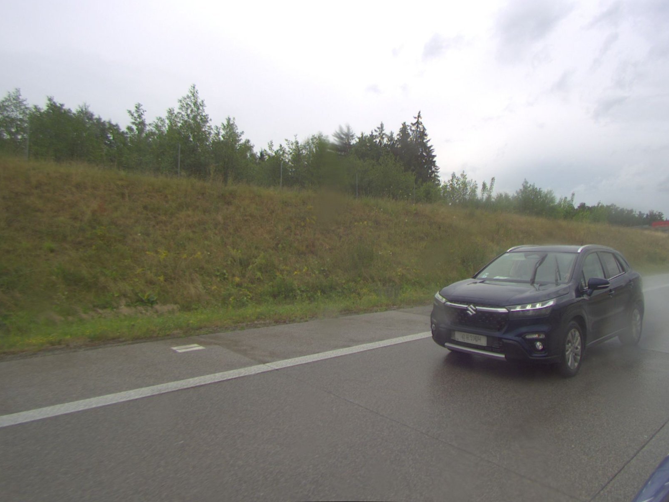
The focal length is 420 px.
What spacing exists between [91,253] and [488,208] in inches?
1085

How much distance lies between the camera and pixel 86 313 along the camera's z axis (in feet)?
28.7

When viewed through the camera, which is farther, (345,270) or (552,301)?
(345,270)

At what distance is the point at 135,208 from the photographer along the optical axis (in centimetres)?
1403

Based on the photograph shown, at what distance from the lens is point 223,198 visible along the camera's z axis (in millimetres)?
17008

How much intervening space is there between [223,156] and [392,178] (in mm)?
12091

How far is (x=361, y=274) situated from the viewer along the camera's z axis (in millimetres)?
15890

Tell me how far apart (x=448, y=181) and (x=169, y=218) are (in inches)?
992

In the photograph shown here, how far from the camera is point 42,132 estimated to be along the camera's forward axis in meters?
16.5

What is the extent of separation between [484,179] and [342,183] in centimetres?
1728

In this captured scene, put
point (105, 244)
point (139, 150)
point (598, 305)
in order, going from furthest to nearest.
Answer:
1. point (139, 150)
2. point (105, 244)
3. point (598, 305)

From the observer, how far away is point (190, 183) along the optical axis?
16.9m

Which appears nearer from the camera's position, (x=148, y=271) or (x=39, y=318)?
(x=39, y=318)

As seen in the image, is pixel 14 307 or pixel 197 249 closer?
pixel 14 307

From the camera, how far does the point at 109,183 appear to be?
1465cm

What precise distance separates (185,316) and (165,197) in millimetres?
7494

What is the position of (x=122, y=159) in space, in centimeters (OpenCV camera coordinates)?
(-924, -386, 1837)

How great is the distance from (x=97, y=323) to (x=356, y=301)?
20.3 feet

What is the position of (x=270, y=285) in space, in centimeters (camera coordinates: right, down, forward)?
(-198, 106, 1308)

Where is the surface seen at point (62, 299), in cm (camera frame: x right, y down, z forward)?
(-621, 106, 974)

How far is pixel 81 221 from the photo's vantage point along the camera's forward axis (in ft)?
40.4

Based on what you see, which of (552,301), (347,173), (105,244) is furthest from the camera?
(347,173)

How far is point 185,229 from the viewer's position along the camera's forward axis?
13970mm
